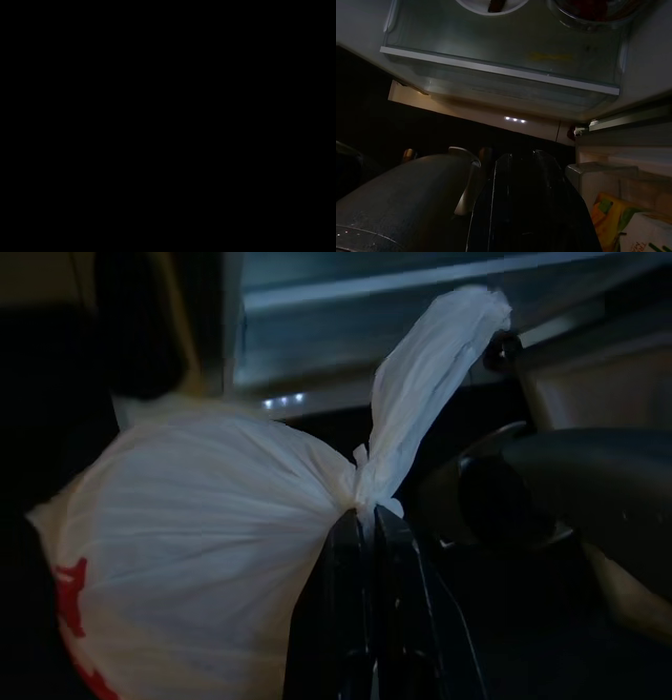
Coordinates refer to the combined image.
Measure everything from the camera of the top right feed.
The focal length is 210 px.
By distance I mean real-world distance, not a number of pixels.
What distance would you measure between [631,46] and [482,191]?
379 mm

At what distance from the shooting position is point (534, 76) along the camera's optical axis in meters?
0.38

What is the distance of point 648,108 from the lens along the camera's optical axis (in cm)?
28.1

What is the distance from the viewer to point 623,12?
1.052 ft

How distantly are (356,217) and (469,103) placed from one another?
0.69 metres

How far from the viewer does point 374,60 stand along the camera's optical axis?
0.42m

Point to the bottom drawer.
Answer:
[505, 88]

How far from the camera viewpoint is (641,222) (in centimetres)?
19.5

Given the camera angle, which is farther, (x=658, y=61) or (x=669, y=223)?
(x=658, y=61)

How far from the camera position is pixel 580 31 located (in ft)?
1.19

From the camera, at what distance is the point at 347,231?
134mm

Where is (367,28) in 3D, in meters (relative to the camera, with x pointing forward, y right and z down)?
(0.375, -0.243, -0.170)

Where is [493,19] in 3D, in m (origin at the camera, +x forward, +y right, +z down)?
(0.380, -0.019, -0.188)

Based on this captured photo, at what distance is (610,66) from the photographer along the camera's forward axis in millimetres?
360

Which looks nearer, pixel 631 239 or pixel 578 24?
pixel 631 239

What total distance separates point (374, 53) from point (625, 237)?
495 millimetres

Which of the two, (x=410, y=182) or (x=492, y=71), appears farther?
(x=492, y=71)

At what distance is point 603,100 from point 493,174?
1.265 ft
